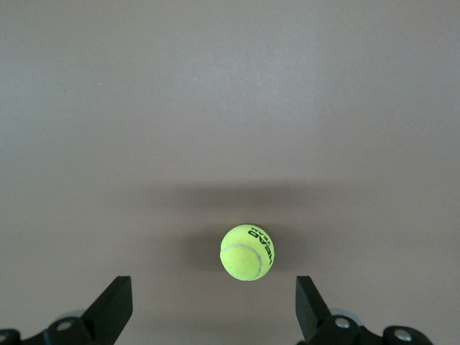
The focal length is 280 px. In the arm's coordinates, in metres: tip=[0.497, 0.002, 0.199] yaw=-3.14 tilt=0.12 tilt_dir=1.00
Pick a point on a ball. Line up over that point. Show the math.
Ball: at (247, 251)
Spot straight below the gripper: (234, 193)
Error right in the picture ≈ 0.018 m
Error up in the picture ≈ -0.054 m
Picture right, in the arm's axes = (cos(yaw), sin(yaw)) = (cos(-3.14), sin(-3.14)) = (-1.000, -0.002)
Picture up, in the arm's axes = (-sin(yaw), cos(yaw)) = (0.002, -1.000)
Move = error right × picture right + error up × picture up = 0.018 × (-1.000, -0.002) + (-0.054) × (0.002, -1.000) = (-0.018, 0.054) m
New position = tip + move = (0.497, 0.002) + (-0.018, 0.054) = (0.479, 0.056) m
Length of the move = √((-0.018)² + 0.054²) = 0.057 m
Lined up before the move (within 0.02 m)? 0.057 ≥ 0.02, so no
